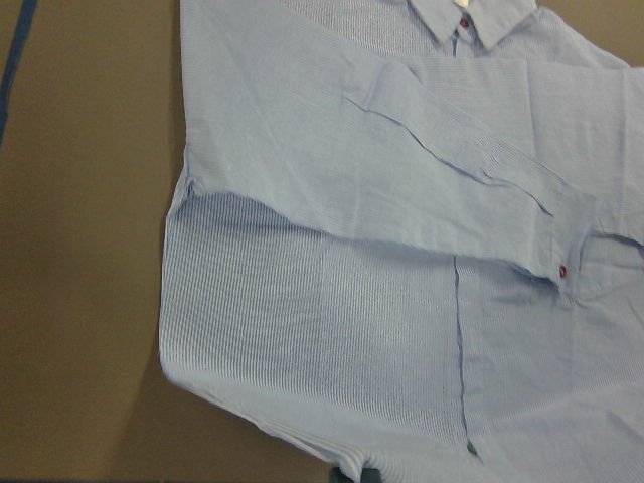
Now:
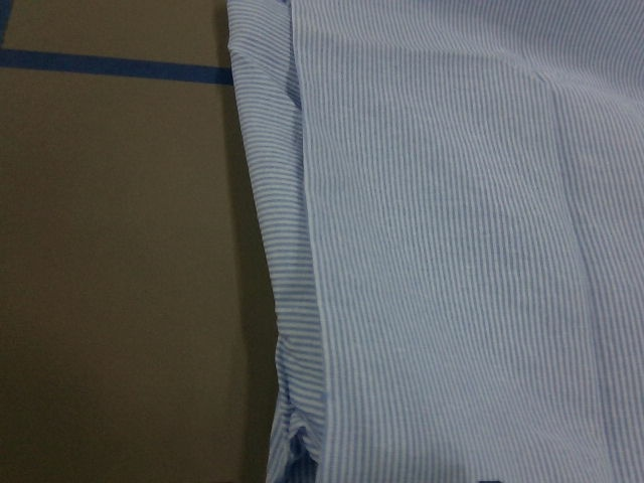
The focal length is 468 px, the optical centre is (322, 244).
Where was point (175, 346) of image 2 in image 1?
[126, 126]
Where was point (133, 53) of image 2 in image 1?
out of view
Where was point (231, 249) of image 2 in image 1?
[162, 87]
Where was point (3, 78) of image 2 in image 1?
out of view
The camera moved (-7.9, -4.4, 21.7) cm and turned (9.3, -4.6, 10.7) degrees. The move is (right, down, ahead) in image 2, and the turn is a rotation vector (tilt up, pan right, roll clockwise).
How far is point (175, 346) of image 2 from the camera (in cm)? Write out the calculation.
Same point in image 1: (126, 126)
Lens distortion: small
With the camera's turn undone = (126, 126) rotated by (-9.3, 4.6, -10.7) degrees = (162, 239)
Disparity in y = 239 − 346 = -107 px
Pixels from centre = 239 − 244 = -5 px
Depth = (focal length × move down − pixels from centre × move ahead) ÷ disparity = (468 × (-4.4) − (-5) × 21.7) ÷ (-107) = (-2059.2 − (-108.5)) ÷ (-107) = -1950.7 ÷ (-107) = 18.2 cm
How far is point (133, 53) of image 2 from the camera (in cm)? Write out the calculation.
Same point in image 1: out of view, so can't triangulate
Depth by eye ≈ 22.1 cm
